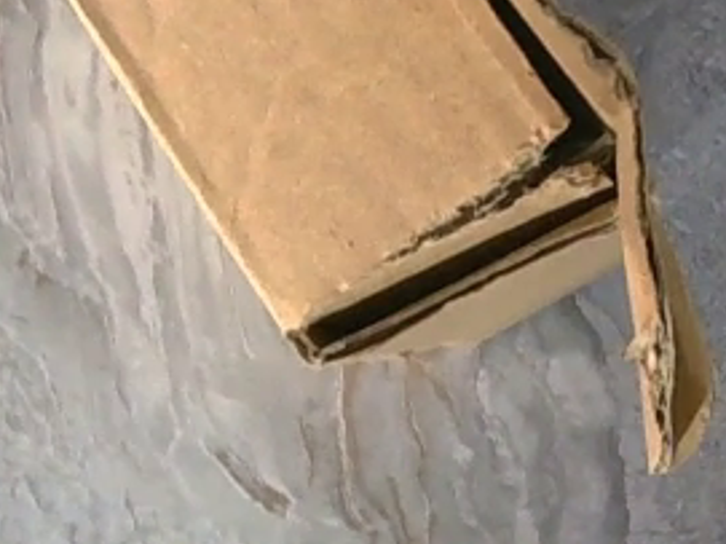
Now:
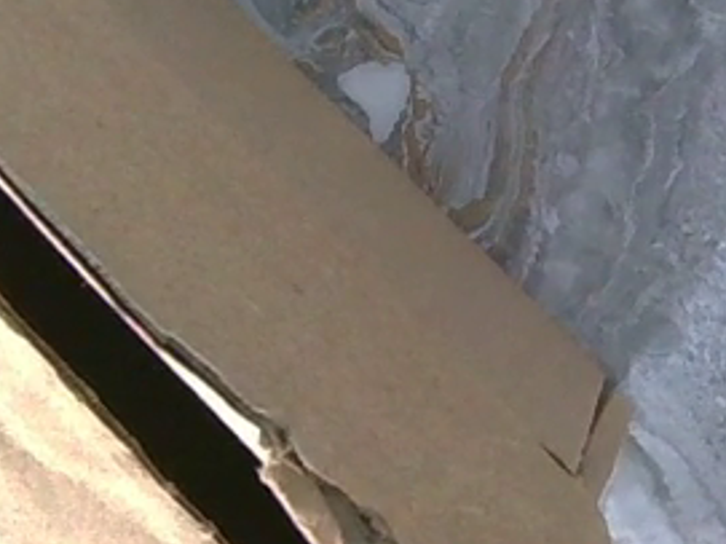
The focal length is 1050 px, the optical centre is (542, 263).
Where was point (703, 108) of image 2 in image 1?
[656, 49]
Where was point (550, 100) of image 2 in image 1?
hidden
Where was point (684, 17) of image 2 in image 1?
out of view
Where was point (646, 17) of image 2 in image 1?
out of view
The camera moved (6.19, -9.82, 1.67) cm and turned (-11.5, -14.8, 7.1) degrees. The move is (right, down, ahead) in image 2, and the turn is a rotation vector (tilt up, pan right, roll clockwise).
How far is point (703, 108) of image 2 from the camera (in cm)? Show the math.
Match in image 1: (656, 49)
Lens distortion: small
With the camera's turn undone = (656, 49) rotated by (11.5, 14.8, -7.1) degrees = (917, -239)
Shift in y = -239 - 108 = -347 px
Pixels from centre = -239 - 263 = -502 px
Depth = (focal length × move down - pixels from centre × move ahead) / shift = (1050 × (-9.82) - (-502) × 1.67) / (-347) = (-10311 - (-838.34)) / (-347) = -9472.66 / (-347) = 27.3 cm
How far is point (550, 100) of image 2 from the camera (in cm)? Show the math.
Match in image 1: hidden, so can't triangulate
Depth by eye ≈ 27.6 cm
